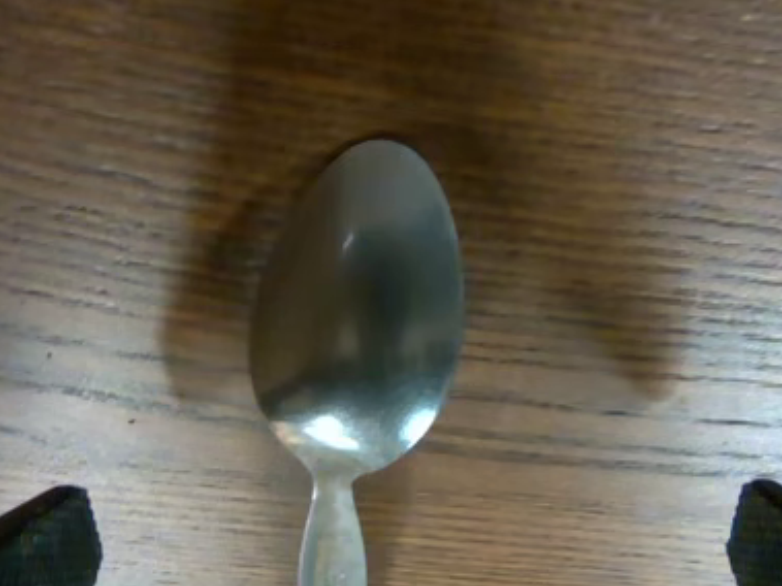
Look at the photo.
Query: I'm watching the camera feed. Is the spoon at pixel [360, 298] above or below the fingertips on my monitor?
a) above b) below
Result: a
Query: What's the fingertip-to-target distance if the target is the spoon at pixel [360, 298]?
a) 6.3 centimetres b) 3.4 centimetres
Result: b
